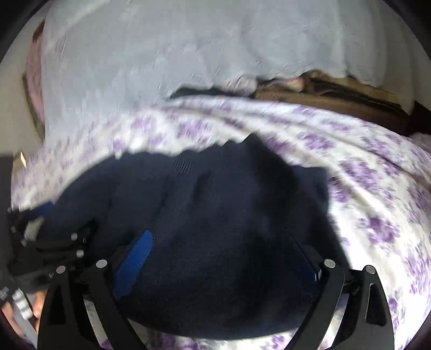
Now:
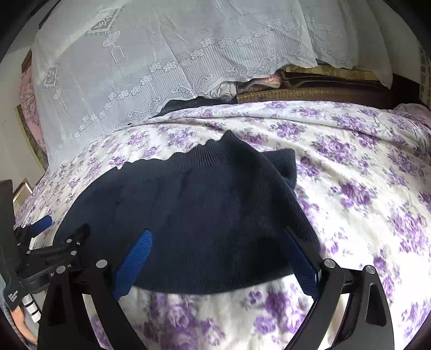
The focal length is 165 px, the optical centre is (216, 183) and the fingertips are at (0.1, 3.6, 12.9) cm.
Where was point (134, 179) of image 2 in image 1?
[134, 176]
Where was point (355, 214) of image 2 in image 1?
[379, 252]
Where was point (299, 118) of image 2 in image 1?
[329, 131]
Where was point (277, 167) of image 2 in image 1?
[306, 185]
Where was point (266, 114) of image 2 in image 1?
[293, 119]
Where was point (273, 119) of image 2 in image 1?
[301, 126]
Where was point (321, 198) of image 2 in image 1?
[351, 230]
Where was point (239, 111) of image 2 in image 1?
[263, 110]
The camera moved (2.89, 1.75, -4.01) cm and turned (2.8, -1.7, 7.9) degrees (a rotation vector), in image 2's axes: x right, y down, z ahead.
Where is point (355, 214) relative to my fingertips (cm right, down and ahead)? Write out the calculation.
Same point in image 1: (379, 252)
Lens distortion: too large to triangulate
Estimated depth ≈ 12.1 cm
Right of the camera ≈ 14.0 cm
Down from the camera ≈ 3.2 cm
Offset = (right, down, depth) - fingertips = (14.0, 3.2, 12.1) - (0.1, 3.6, 12.9) = (13.9, -0.4, -0.8) cm
Between the fingers? no
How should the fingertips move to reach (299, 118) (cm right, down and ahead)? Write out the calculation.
Same point in image 1: (329, 131)
Lens distortion: too large to triangulate
Estimated depth ≈ 25.5 cm
Right of the camera ≈ 15.0 cm
Down from the camera ≈ -11.8 cm
Offset = (right, down, depth) - fingertips = (15.0, -11.8, 25.5) - (0.1, 3.6, 12.9) = (14.9, -15.4, 12.6) cm
Between the fingers? no
